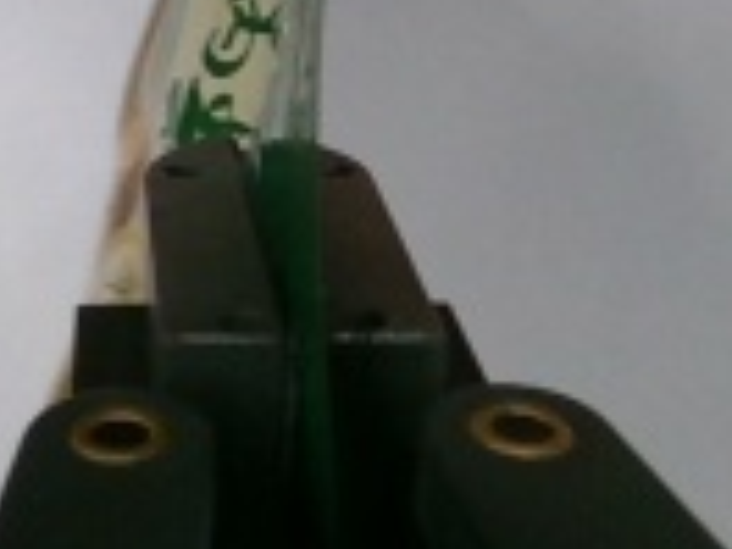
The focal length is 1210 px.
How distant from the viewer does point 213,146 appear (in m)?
0.119

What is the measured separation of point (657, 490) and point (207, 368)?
1.09 inches

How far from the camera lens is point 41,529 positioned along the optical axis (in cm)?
6.2

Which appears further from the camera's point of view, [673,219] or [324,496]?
[673,219]

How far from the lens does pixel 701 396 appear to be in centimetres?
21.8

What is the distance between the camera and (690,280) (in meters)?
0.223

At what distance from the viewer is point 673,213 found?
225mm

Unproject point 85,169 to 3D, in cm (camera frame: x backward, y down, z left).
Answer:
(-23.9, -2.1, 5.7)

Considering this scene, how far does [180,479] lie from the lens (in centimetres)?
6.7

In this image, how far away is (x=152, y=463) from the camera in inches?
2.69

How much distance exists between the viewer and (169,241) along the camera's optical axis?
91 mm

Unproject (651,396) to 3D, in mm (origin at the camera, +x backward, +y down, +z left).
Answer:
(-219, 20, -47)

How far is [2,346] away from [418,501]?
17.5cm

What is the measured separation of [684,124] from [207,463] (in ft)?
0.580

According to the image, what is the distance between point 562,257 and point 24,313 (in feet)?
0.337

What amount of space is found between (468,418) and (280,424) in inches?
0.49

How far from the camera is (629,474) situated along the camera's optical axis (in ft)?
0.234

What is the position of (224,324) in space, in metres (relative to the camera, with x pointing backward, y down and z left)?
(-0.081, 0.003, 0.010)

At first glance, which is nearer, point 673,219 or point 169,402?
point 169,402

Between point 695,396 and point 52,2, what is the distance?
0.482ft
